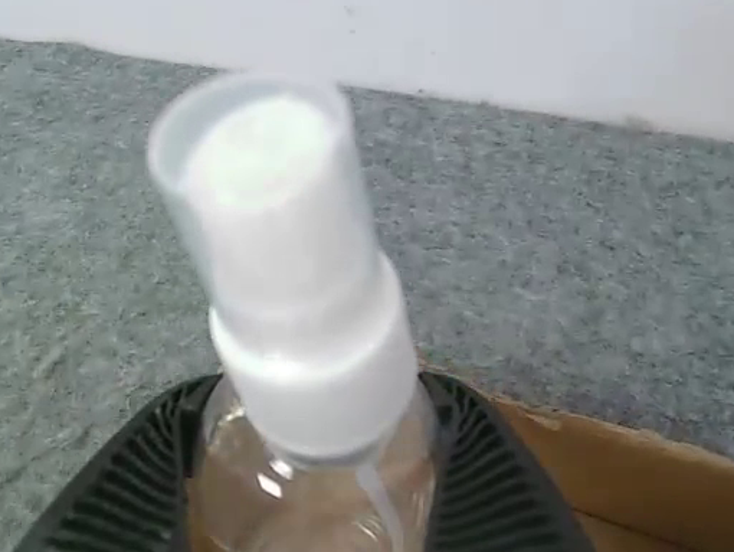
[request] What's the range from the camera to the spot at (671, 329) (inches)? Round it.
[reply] 9in
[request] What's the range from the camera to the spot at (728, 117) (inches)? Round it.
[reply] 10in
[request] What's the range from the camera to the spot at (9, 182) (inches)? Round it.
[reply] 12in
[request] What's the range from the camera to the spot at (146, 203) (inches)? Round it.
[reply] 11in
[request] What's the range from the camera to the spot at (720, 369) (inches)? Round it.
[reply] 9in
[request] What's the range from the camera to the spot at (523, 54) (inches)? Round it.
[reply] 11in
